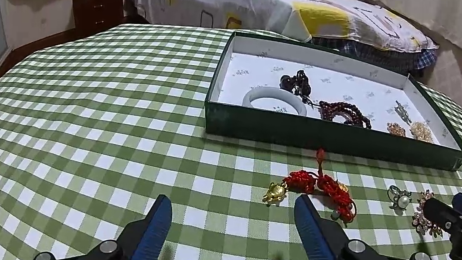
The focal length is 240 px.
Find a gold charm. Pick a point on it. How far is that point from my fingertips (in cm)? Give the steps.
Where the fingertips would meet: at (233, 202), depth ≈ 13.1 cm
Gold charm: at (277, 191), depth ≈ 16.8 cm
Ahead = object depth - fingertip depth = 16.8 - 13.1 = 3.7 cm
Right of the fingertips ≈ 3.2 cm
Down from the fingertips ≈ 0.2 cm
Straight-line distance = √(ahead² + right² + down²) = √(3.7² + 3.2² + 0.2²) = 4.9 cm
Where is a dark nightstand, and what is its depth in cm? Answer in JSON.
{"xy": [98, 9], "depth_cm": 151.0}
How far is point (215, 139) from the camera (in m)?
0.21
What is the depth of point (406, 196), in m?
0.16
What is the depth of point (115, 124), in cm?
20.9
